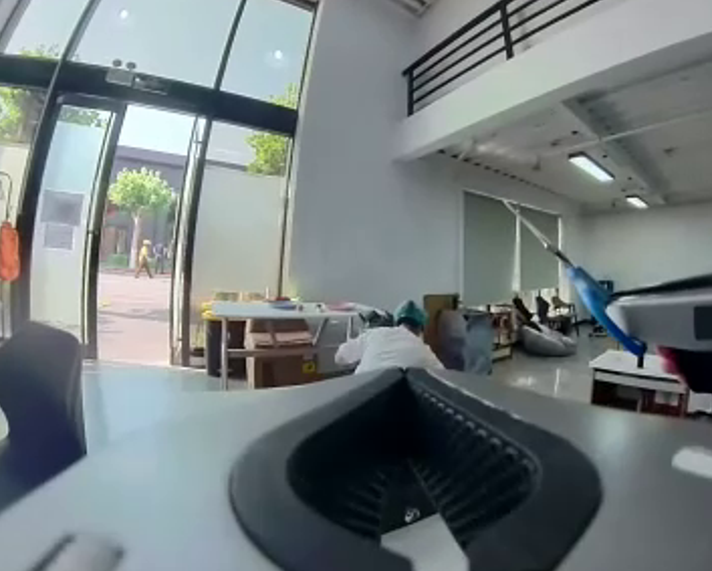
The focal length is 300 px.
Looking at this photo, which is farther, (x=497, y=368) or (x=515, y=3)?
(x=497, y=368)

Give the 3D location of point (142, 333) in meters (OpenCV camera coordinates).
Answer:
(-2.073, 0.530, 2.792)

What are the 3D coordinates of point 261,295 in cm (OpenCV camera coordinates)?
(-99.6, 11.9, 324.7)

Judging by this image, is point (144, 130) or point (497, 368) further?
point (497, 368)

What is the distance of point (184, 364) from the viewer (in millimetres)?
2933

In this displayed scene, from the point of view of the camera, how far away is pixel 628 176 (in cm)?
361.7

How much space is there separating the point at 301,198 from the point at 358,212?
0.66 metres

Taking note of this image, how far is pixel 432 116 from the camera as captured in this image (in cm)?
284.7

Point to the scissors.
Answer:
(591, 299)

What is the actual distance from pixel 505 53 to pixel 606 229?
5.13m

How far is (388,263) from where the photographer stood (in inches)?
142.03

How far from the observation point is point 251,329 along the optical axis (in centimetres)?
259.5

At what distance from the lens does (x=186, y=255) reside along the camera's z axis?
2.86m

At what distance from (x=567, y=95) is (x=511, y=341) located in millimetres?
3998

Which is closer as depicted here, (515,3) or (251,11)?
(515,3)

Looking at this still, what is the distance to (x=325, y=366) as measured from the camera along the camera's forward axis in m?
2.75

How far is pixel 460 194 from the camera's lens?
406.3cm

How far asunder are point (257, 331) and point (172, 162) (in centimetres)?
186.7
